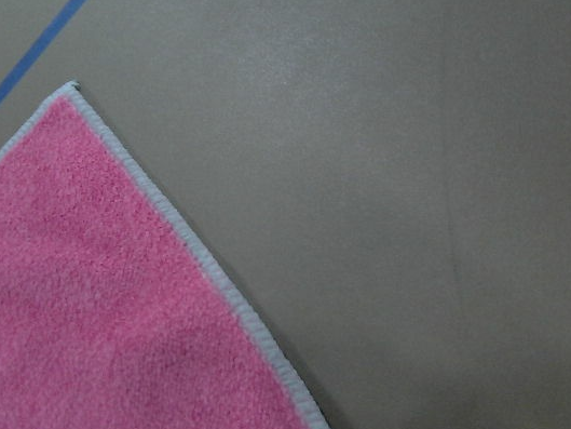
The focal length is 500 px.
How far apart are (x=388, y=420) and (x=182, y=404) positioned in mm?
72

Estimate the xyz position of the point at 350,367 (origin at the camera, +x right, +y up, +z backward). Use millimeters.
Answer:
(22, -52, -169)

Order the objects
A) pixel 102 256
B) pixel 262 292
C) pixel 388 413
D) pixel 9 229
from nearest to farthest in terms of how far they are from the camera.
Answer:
pixel 388 413 < pixel 262 292 < pixel 102 256 < pixel 9 229

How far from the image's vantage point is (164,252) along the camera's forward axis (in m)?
0.200

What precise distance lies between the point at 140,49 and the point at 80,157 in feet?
0.197

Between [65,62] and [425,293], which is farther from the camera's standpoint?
[65,62]

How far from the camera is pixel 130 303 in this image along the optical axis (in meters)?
0.198

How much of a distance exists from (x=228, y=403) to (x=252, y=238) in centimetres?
6.1

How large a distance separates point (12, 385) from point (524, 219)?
0.208 meters

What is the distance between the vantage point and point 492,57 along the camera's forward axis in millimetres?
182

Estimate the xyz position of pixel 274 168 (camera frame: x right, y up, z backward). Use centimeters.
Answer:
(-0.4, 1.8, -19.8)

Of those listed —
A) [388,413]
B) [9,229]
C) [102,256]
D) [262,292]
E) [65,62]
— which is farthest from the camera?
[65,62]

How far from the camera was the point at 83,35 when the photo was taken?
25.6cm

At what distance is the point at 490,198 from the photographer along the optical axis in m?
0.169

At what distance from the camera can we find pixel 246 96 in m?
0.212

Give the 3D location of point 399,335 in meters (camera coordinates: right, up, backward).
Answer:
(0.038, -0.040, -0.167)

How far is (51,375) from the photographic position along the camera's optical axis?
199 millimetres

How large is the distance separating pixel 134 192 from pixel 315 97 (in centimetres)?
8.7

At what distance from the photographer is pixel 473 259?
0.543 feet

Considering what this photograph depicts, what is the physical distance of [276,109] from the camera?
205mm

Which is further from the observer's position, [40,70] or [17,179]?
[40,70]

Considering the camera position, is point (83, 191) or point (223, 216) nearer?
point (223, 216)

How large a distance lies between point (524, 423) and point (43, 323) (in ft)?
0.602
